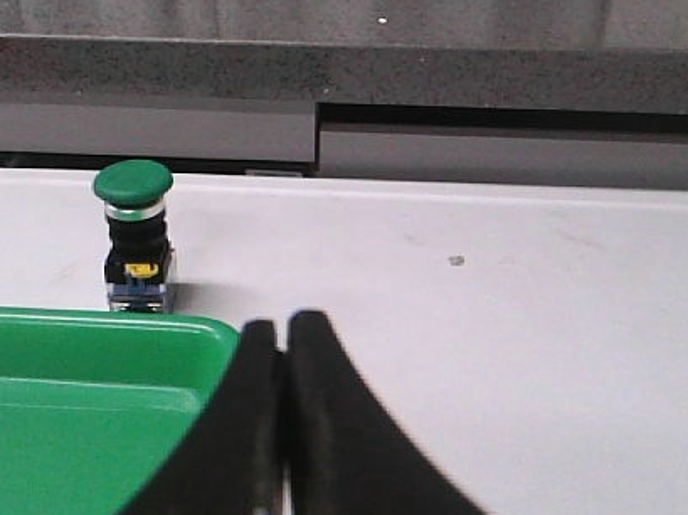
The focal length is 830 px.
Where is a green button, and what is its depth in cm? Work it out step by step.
Pixel: (132, 184)
Edges: (95, 184), (172, 184)
Size in the image = 172 − 95 = 77 px
Physical size ≈ 3.7 cm
Distance from the camera = focal length × physical size ÷ size in the image = 830 × 3.7 ÷ 77 = 39.9 cm
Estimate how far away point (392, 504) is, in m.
0.07
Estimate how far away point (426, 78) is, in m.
0.51
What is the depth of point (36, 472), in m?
0.33
